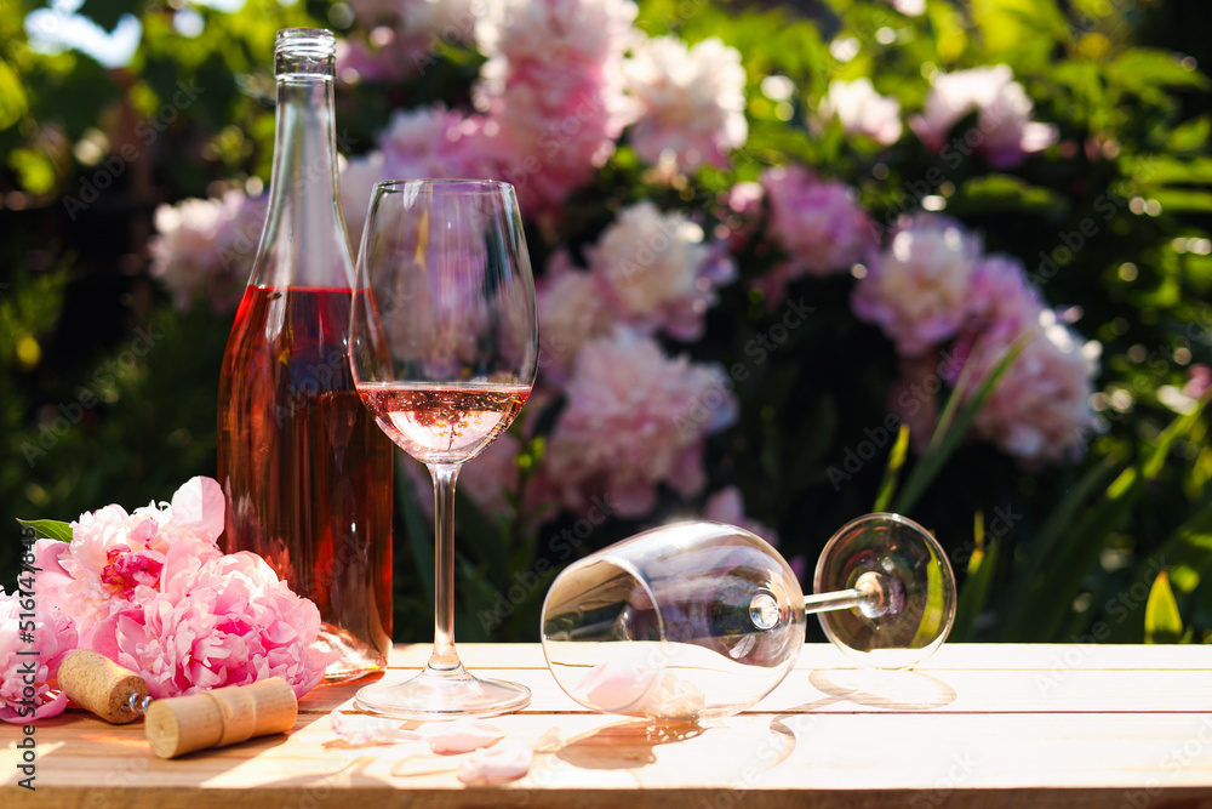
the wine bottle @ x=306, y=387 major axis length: 0.30 m
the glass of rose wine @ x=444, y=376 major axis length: 0.23 m
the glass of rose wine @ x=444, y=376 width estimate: 0.08 m
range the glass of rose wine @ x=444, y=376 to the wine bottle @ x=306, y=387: 0.09 m
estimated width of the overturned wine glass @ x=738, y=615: 0.07 m
